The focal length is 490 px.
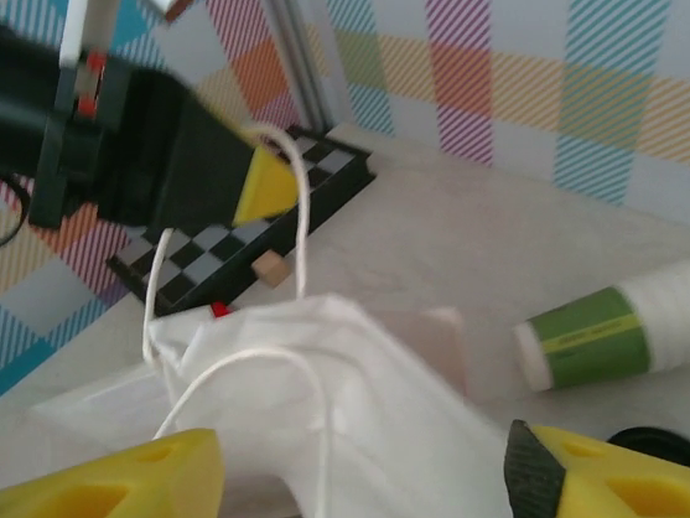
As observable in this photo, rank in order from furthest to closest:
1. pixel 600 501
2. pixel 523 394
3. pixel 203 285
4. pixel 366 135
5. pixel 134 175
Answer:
pixel 366 135 > pixel 203 285 > pixel 523 394 > pixel 134 175 > pixel 600 501

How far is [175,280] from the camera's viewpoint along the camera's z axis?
607 mm

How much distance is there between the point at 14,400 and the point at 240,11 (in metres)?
0.595

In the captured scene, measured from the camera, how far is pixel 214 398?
19.7 centimetres

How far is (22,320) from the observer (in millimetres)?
644

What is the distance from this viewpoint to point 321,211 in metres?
0.671

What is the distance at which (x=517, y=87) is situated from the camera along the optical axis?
1.855 ft

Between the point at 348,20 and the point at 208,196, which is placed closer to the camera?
the point at 208,196

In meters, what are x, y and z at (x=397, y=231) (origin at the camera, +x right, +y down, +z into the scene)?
(0.068, -0.036, 0.634)

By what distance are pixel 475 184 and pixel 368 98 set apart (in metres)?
0.229

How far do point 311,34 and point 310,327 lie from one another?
676 millimetres

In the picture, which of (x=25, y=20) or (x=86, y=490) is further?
(x=25, y=20)

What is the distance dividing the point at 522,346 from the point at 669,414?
137mm

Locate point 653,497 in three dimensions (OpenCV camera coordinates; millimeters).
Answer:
(45, 35, 68)

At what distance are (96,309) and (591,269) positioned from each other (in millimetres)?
661

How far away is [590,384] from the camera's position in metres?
0.435

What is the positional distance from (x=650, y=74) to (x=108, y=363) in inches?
26.37

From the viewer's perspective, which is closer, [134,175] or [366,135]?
[134,175]

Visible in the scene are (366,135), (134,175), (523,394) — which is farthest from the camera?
(366,135)

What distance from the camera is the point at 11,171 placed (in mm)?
192

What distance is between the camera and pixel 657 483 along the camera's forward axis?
0.067 meters

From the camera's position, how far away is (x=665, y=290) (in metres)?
0.388

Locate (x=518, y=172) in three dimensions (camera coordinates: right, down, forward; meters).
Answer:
(0.233, -0.116, 0.650)
